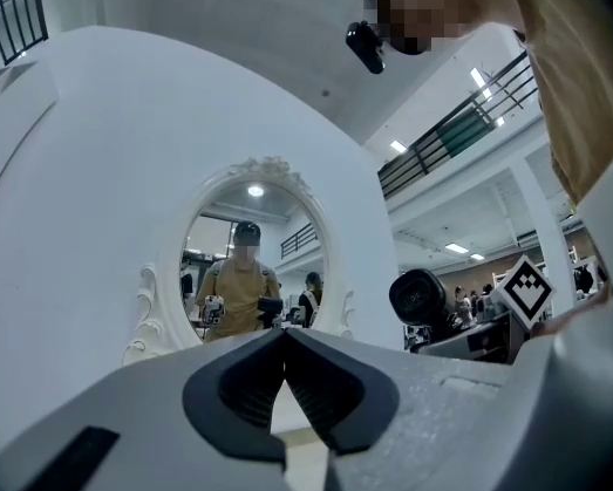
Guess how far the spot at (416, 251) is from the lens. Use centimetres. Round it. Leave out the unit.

510

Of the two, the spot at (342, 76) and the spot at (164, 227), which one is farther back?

spot at (342, 76)

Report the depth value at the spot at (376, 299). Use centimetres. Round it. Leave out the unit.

72

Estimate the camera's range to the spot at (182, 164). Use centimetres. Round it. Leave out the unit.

45

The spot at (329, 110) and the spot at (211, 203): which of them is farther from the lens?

spot at (329, 110)

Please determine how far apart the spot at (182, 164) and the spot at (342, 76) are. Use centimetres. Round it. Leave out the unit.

490

